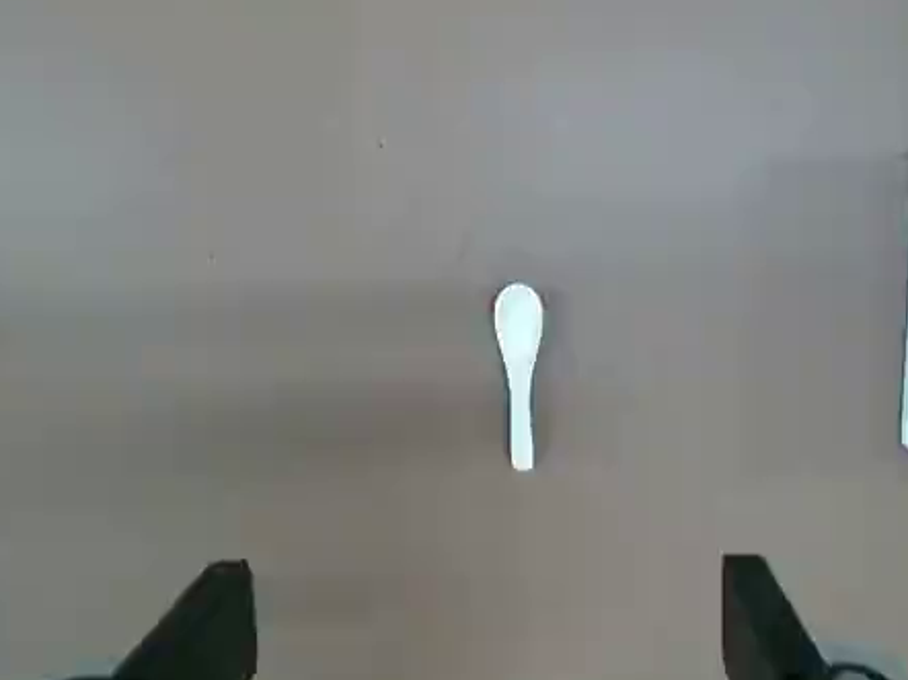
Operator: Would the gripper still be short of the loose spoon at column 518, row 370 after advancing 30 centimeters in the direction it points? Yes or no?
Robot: yes
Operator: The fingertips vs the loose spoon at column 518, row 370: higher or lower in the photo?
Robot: lower
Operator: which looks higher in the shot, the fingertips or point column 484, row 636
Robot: the fingertips
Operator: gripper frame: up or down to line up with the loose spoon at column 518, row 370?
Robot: down
